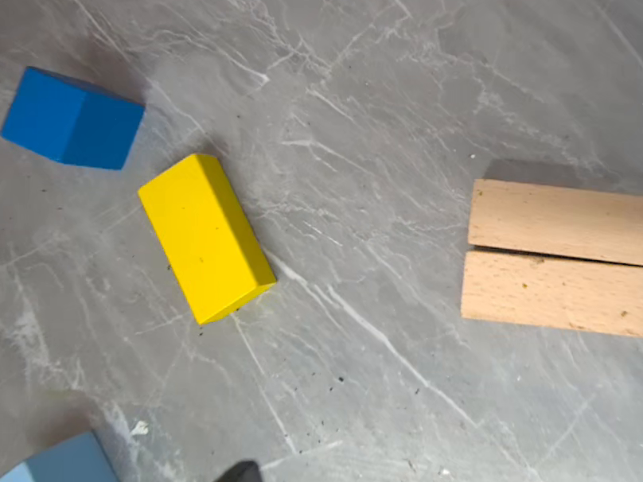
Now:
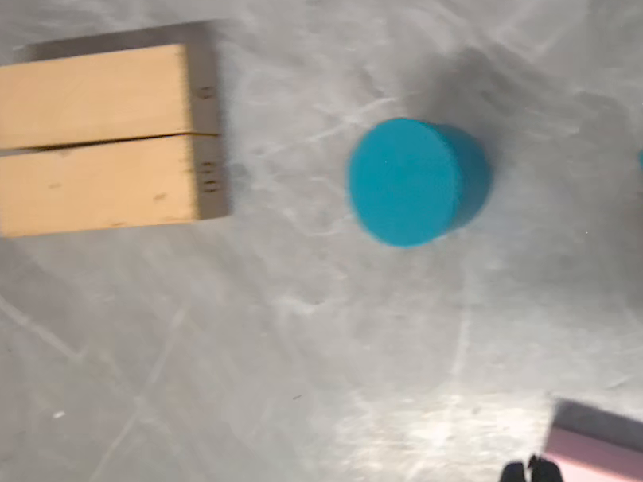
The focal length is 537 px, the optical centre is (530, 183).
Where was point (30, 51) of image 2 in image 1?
[485, 162]
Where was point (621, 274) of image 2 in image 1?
out of view
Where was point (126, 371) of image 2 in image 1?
[524, 445]
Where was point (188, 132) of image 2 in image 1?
out of view
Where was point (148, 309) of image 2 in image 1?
[556, 395]
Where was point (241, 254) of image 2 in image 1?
out of view
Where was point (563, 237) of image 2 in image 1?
out of view
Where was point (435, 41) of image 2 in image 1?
out of view
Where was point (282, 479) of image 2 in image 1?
out of view
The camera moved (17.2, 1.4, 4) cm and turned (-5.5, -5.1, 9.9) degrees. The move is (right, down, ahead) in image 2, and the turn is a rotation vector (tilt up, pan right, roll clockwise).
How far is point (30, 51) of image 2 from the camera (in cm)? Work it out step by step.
In image 1: (485, 162)
Lens distortion: small, but non-square pixels can throw off triangulation
Estimated depth ~ 18.7 cm
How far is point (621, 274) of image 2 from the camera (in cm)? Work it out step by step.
In image 1: out of view, so can't triangulate
Estimated depth ~ 15.3 cm
